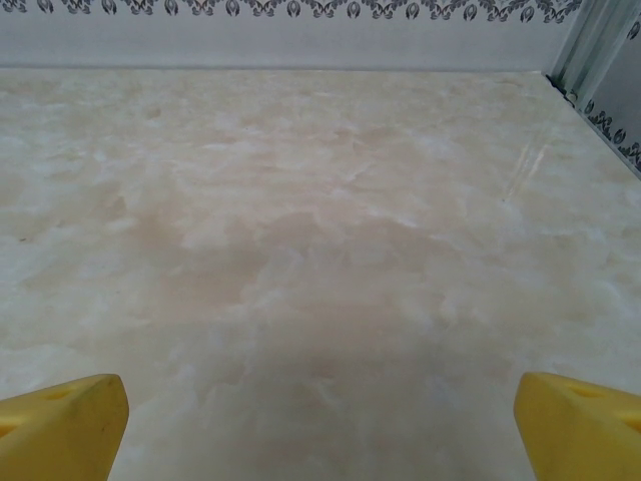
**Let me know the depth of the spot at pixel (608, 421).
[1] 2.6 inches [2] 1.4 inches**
1

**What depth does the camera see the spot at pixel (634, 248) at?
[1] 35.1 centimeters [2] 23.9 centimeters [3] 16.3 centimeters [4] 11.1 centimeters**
2

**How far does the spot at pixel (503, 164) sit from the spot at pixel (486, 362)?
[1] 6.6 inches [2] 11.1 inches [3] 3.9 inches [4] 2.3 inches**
1

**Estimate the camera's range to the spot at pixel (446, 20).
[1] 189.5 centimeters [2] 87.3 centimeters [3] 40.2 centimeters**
3

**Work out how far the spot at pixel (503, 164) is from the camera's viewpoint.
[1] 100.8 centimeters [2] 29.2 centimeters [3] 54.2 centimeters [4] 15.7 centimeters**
2

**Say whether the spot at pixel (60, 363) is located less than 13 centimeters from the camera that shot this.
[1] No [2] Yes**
1

